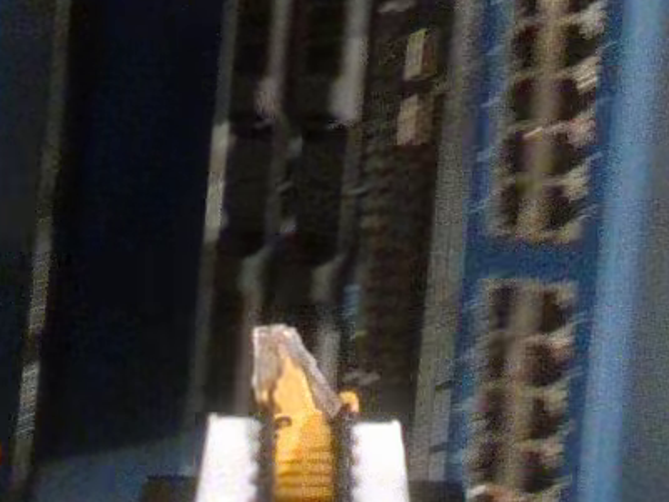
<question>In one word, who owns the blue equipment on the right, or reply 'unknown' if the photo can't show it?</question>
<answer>Unknown</answer>
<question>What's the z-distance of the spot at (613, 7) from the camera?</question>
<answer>0.261 meters</answer>
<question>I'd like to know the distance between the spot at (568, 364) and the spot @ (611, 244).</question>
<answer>0.033 meters</answer>
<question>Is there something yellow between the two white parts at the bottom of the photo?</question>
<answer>Yes, there is a yellow object between the two white parts.</answer>
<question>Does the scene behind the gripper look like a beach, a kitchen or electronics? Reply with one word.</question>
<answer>Electronics</answer>
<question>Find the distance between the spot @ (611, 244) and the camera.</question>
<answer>0.263 meters</answer>
